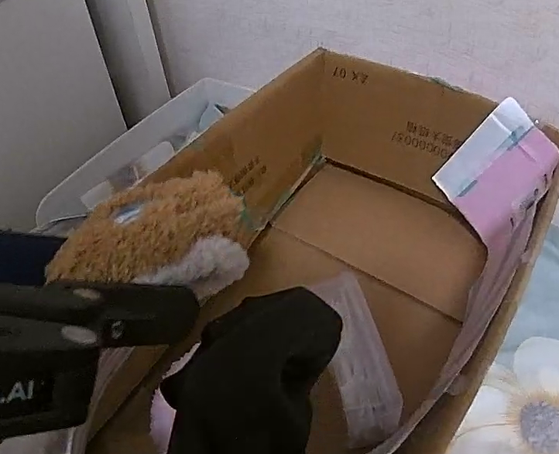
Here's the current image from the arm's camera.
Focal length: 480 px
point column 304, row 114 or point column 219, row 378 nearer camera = Point column 219, row 378.
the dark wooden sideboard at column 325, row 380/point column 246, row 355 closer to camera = Not visible.
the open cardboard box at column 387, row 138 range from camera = 11.9 inches.
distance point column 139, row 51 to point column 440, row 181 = 10.6 inches.
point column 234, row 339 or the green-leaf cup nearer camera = Not in the image.
